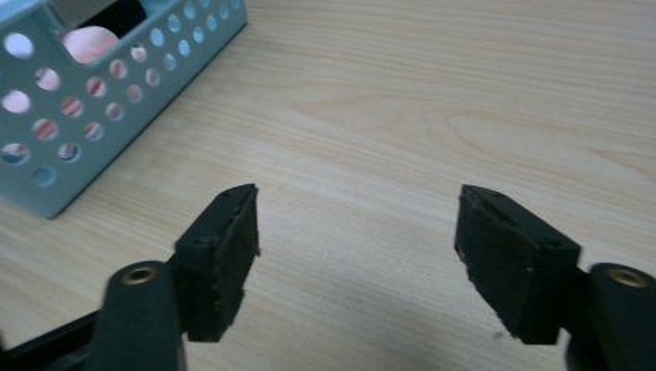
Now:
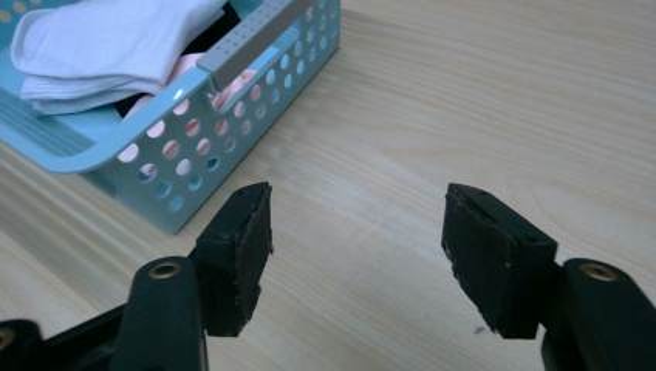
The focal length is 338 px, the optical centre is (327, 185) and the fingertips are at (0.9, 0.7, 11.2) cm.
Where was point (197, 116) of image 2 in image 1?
[50, 65]
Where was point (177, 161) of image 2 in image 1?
[30, 119]
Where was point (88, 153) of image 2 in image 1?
out of view
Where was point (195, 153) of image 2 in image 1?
[61, 114]
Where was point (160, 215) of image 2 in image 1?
[20, 190]
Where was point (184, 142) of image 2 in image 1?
[39, 97]
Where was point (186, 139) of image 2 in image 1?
[40, 93]
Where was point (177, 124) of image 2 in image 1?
[19, 69]
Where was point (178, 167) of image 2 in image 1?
[35, 128]
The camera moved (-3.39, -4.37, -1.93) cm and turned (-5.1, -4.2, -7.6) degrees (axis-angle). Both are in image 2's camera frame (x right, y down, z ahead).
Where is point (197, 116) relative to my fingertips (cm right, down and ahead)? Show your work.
In image 1: (50, 65)
Lens distortion: small
With the camera's turn undone = (50, 65) rotated by (5.1, 4.2, 7.6) degrees = (99, 4)
Disparity in y = 4 - 116 = -112 px
Pixels from centre = 4 - 185 = -181 px
Depth = (focal length × move down - pixels from centre × move ahead) / disparity = (338 × (-4.37) - (-181) × (-1.93)) / (-112) = (-1477.06 - 349.33) / (-112) = -1826.39 / (-112) = 16.3 cm
Right of the camera = (x - centre x) × depth / focal length = (197 - 327) × 16.3 / 338 = -6.3 cm
Down from the camera = (y - centre y) × depth / focal length = (116 - 185) × 16.3 / 338 = -3.3 cm
From the fingertips = (right, down, depth) - fingertips = (-6.3, -3.3, 16.3) - (0.9, 0.7, 11.2) = (-7.2, -4.0, 5.1) cm
Would the fingertips close on that exact spot? no
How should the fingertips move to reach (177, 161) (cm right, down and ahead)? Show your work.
In image 1: (30, 119)
Lens distortion: small
With the camera's turn undone = (30, 119) rotated by (5.1, 4.2, 7.6) degrees = (77, 56)
Disparity in y = 56 - 161 = -105 px
Pixels from centre = 56 - 185 = -129 px
Depth = (focal length × move down - pixels from centre × move ahead) / disparity = (338 × (-4.37) - (-129) × (-1.93)) / (-105) = (-1477.06 - 248.97) / (-105) = -1726.03 / (-105) = 16.4 cm
Right of the camera = (x - centre x) × depth / focal length = (177 - 327) × 16.4 / 338 = -7.3 cm
Down from the camera = (y - centre y) × depth / focal length = (161 - 185) × 16.4 / 338 = -1.2 cm
From the fingertips = (right, down, depth) - fingertips = (-7.3, -1.2, 16.4) - (0.9, 0.7, 11.2) = (-8.2, -1.9, 5.2) cm
Would the fingertips close on that exact spot? no
